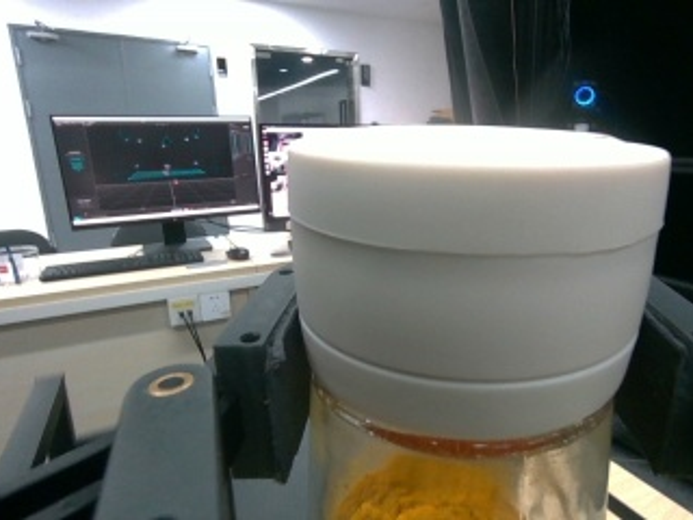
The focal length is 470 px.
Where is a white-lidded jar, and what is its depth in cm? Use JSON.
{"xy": [475, 230], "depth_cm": 5.6}
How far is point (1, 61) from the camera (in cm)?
262.5
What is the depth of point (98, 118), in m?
1.499
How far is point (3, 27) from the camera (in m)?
2.609
